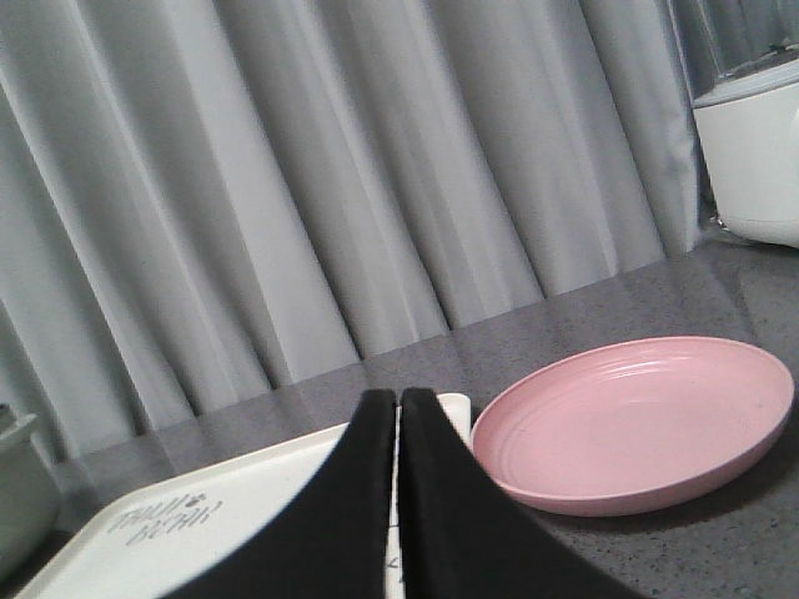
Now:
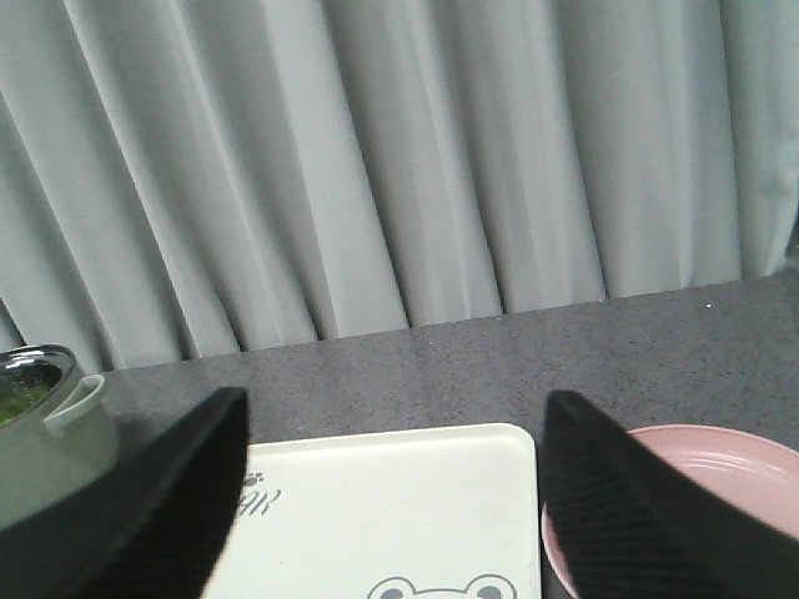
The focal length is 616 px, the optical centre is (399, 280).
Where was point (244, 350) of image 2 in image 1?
[198, 414]
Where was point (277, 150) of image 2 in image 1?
[212, 205]
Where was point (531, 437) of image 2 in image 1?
[469, 398]
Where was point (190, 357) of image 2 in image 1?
[145, 432]
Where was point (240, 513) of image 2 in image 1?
[178, 528]
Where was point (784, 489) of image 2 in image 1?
[704, 371]
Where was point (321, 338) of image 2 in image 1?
[275, 388]
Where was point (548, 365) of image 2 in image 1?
[491, 354]
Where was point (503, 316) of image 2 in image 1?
[450, 332]
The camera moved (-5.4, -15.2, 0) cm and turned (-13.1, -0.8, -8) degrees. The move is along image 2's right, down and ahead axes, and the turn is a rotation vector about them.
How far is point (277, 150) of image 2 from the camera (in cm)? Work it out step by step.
Same point in image 1: (212, 205)
Lens distortion: small
Without the rotation = (212, 205) rotated by (13.1, 0.8, 8) degrees = (233, 29)
Parallax in y = 29 - 150 = -121 px
Pixels from centre = 29 - 280 = -251 px
Depth = (focal length × move down - pixels from centre × move ahead) / parallax = (616 × (-15.2) - (-251) × 0) / (-121) = (-9363.2 - 0) / (-121) = -9363.2 / (-121) = 77.4 cm
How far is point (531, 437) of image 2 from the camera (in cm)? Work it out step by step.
Same point in image 1: (469, 398)
Lens distortion: small
Without the rotation = (469, 398) rotated by (13.1, 0.8, 8) degrees = (469, 265)
Parallax in y = 265 - 437 = -172 px
Pixels from centre = 265 - 280 = -15 px
Depth = (focal length × move down - pixels from centre × move ahead) / parallax = (616 × (-15.2) - (-15) × 0) / (-172) = (-9363.2 - 0) / (-172) = -9363.2 / (-172) = 54.4 cm
